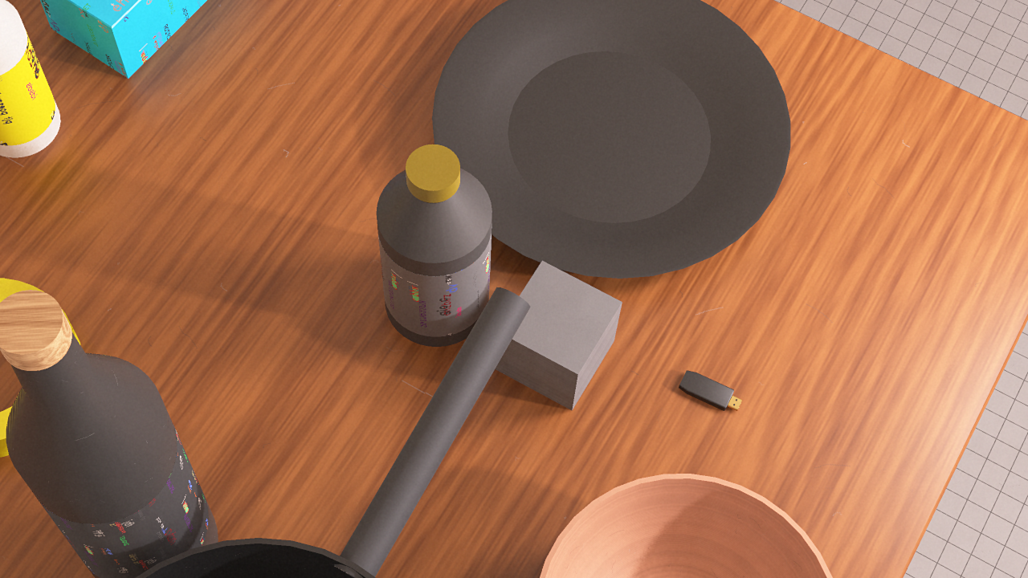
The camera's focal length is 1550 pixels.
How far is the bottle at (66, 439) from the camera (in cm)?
70.8
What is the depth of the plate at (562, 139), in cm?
103.5
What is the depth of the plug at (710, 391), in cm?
93.5
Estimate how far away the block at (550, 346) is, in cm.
98.5
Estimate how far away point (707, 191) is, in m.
1.029
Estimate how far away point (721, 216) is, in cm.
101.1
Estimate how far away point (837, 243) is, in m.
1.022
